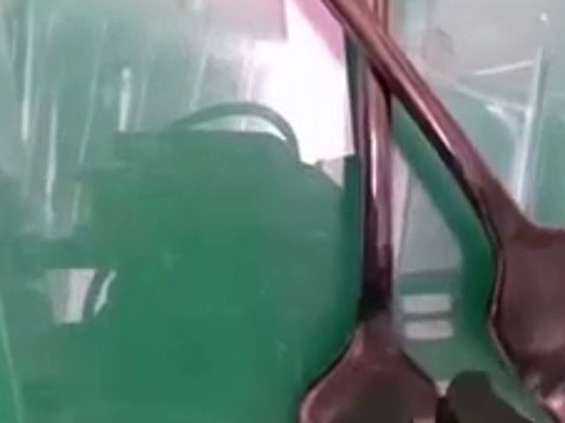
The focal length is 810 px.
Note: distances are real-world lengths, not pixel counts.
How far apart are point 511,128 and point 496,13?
0.065 feet

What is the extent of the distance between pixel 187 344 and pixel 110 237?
0.87 inches

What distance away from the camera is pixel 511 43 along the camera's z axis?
14.1cm

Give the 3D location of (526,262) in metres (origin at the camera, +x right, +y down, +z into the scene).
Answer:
(0.042, 0.009, 0.134)

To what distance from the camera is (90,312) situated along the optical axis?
0.447 ft

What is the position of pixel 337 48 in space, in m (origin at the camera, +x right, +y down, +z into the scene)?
(0.010, -0.028, 0.140)

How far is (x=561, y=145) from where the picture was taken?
143mm

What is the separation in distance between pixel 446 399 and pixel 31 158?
0.262ft

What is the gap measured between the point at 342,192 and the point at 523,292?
35mm

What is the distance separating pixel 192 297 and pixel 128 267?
0.039 feet

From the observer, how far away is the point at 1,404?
13.5 cm

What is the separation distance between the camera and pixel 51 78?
135 millimetres

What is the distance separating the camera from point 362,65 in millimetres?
135

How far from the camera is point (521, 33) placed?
14.1 centimetres

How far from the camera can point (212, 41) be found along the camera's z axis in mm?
137

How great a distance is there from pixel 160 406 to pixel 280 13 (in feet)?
0.228

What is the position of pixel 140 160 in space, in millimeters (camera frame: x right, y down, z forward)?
(-23, -8, 136)

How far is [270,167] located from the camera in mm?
137
